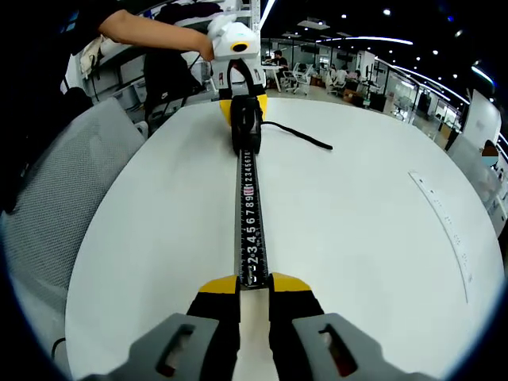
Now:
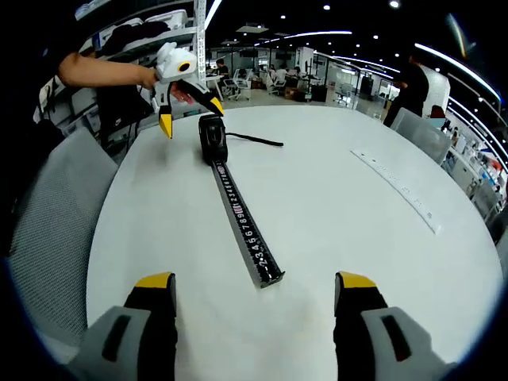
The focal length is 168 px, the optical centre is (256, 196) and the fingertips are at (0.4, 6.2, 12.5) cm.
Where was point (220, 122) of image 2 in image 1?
[254, 104]
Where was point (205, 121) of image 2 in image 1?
[239, 101]
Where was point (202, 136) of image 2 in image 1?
[232, 118]
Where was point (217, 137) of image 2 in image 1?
[247, 120]
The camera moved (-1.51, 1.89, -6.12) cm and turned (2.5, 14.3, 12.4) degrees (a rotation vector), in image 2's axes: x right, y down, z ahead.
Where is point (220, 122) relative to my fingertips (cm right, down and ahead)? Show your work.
Match in image 1: (254, 104)
Lens distortion: too large to triangulate
Estimated depth ≈ 27.9 cm
Right of the camera ≈ -6.7 cm
Down from the camera ≈ -13.4 cm
Offset = (right, down, depth) − fingertips = (-6.7, -13.4, 27.9) − (0.4, 6.2, 12.5) = (-7.1, -19.6, 15.4) cm
Between the fingers? no
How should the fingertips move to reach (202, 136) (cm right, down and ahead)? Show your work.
Match in image 1: (232, 118)
Lens distortion: too large to triangulate
Estimated depth ≈ 28.7 cm
Right of the camera ≈ -10.2 cm
Down from the camera ≈ -11.0 cm
Offset = (right, down, depth) − fingertips = (-10.2, -11.0, 28.7) − (0.4, 6.2, 12.5) = (-10.6, -17.2, 16.2) cm
Between the fingers? no
